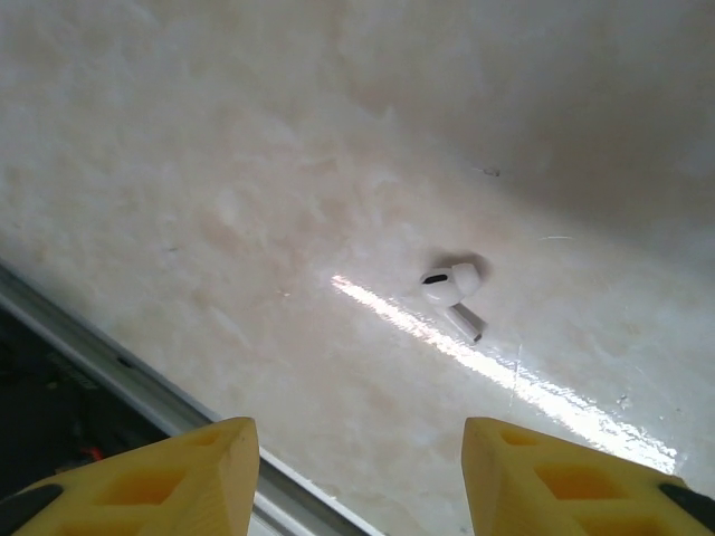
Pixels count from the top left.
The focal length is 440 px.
- What is the range offset of the surface at (477, 164) behind the surface at (492, 514)?
A. 13.4 cm B. 8.4 cm
- B
- What is the range offset of the surface at (56, 306) behind the surface at (472, 268)?
A. 21.2 cm B. 37.6 cm C. 12.0 cm
- C
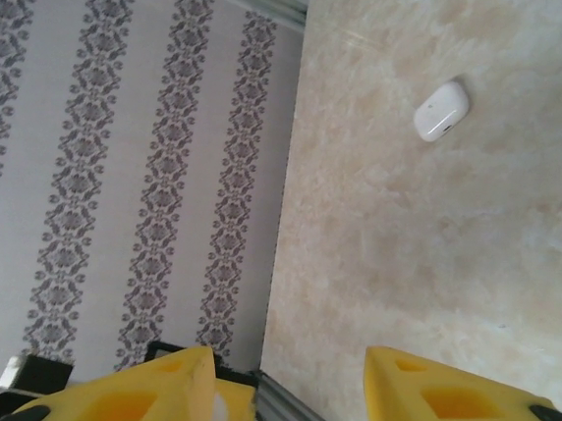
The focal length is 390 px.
- What is the range offset of the surface at (495, 153) behind the surface at (18, 369)?
A. 25.4 cm B. 10.3 cm C. 16.2 cm D. 40.0 cm
- C
- What is the range offset of the surface at (420, 148) behind the surface at (490, 326)?
A. 10.8 cm B. 21.2 cm C. 41.5 cm D. 81.4 cm
- A
